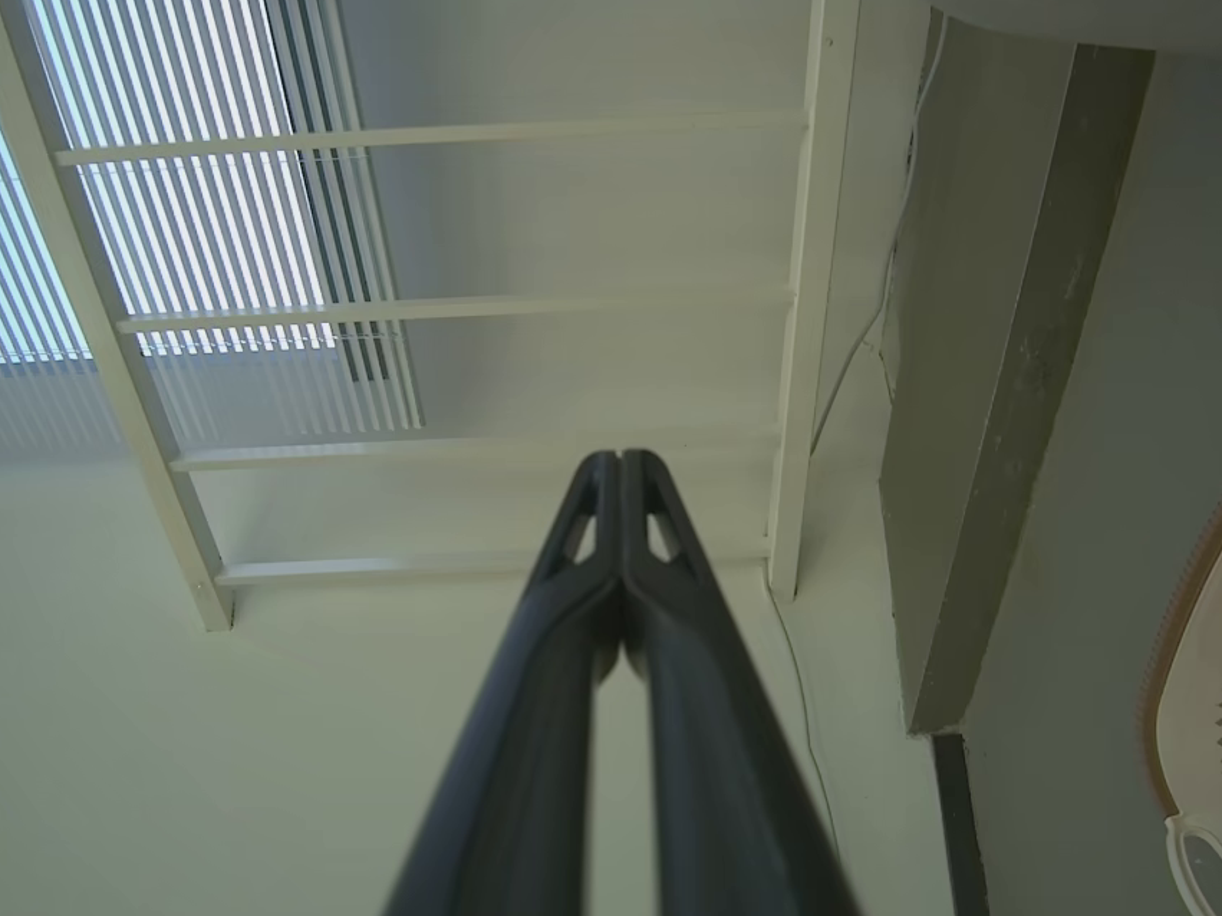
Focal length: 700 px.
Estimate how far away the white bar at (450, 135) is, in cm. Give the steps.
Actual span ≈ 84.4 cm
Opposite edges: (55, 156), (806, 117)
Span in the image = √((806 - 55)² + (156 - 117)²) = 752 px
Distance = focal length · actual span / span in the image = 700 · 84.4 / 752 = 78.6 cm
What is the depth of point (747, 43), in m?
0.922
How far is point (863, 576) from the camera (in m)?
1.063
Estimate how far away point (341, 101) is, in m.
0.840
